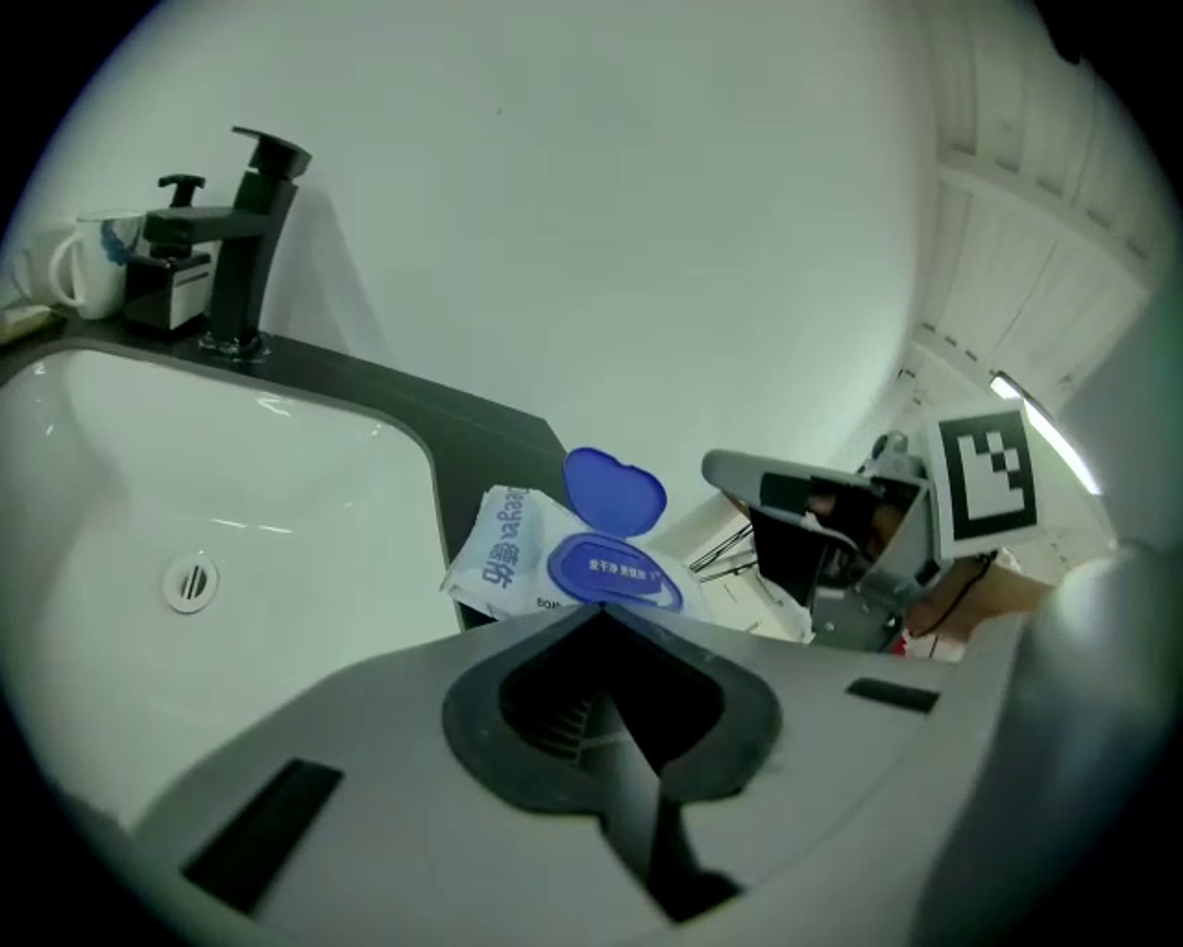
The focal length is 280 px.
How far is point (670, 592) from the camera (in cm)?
20.3
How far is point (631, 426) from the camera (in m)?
0.55
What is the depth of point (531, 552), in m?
0.17
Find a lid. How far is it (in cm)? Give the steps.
Pixel: (614, 498)
Edges: (564, 474), (659, 517)
Size in pixels = sqrt((659 - 564)**2 + (517 - 474)**2) = 104 px
Real size ~ 9.9 cm
Depth = focal length * real size / size in pixels = 280 * 9.9 / 104 = 26.7 cm
